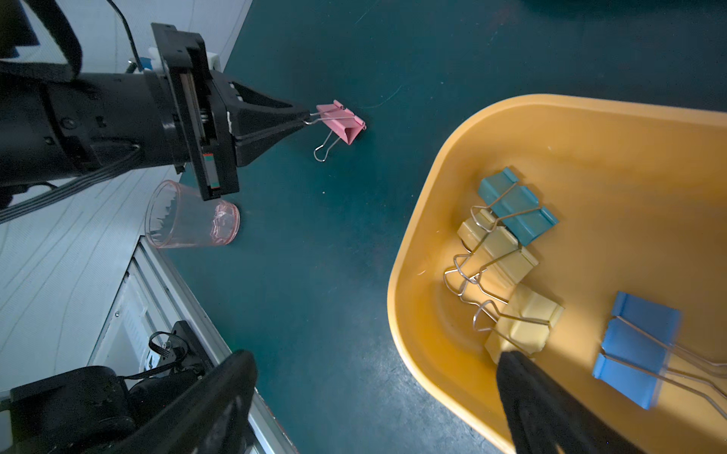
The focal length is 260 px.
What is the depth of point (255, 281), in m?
0.318
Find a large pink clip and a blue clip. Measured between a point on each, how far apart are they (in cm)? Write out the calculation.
Large pink clip: at (339, 118), depth ≈ 27.2 cm
Blue clip: at (531, 224), depth ≈ 17.7 cm
Difference in the image plane ≈ 17.8 cm
Depth difference = 27.2 - 17.7 = 9.5 cm
Straight-line distance = sqrt(difference in the image plane^2 + depth difference^2) = sqrt(17.8^2 + 9.5^2) = 20.2 cm
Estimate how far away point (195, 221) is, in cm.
30.8
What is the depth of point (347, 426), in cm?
23.2
